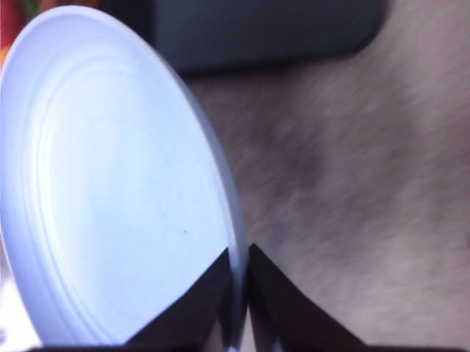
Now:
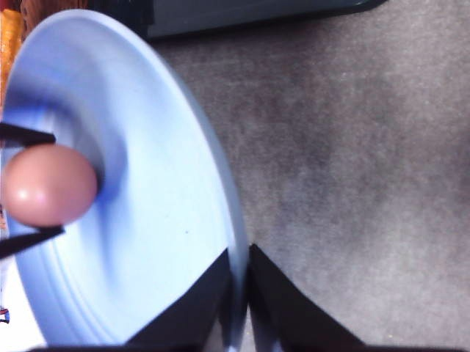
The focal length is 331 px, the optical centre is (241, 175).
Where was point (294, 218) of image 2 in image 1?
[287, 237]
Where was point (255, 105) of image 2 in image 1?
[250, 135]
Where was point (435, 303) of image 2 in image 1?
[419, 313]
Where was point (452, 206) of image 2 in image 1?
[429, 222]
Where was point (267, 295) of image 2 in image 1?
on the gripper
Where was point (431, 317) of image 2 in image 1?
[416, 326]
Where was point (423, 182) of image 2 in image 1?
[403, 201]
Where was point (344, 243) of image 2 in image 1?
[334, 259]
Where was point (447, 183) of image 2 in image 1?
[424, 202]
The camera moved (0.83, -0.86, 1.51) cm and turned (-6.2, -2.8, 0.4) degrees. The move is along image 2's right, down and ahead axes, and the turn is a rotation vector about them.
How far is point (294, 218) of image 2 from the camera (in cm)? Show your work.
Match in image 1: (287, 237)
Lens distortion: small
Without the rotation = (287, 237) rotated by (6.2, 2.8, -0.4) degrees = (303, 200)
Parallax in y = 200 - 218 = -18 px
Pixels from centre = 200 - 175 = 25 px
Depth = (focal length × move down - pixels from centre × move ahead) / parallax = (331 × (-0.86) - 25 × 1.51) / (-18) = (-284.66 - 37.75) / (-18) = -322.41 / (-18) = 17.9 cm
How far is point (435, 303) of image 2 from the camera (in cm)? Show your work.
Match in image 1: (419, 313)
Lens distortion: small
Without the rotation = (419, 313) rotated by (6.2, 2.8, -0.4) degrees = (434, 274)
Parallax in y = 274 - 303 = -29 px
Pixels from centre = 274 - 175 = 99 px
Depth = (focal length × move down - pixels from centre × move ahead) / parallax = (331 × (-0.86) - 99 × 1.51) / (-29) = (-284.66 - 149.49) / (-29) = -434.15 / (-29) = 15.0 cm
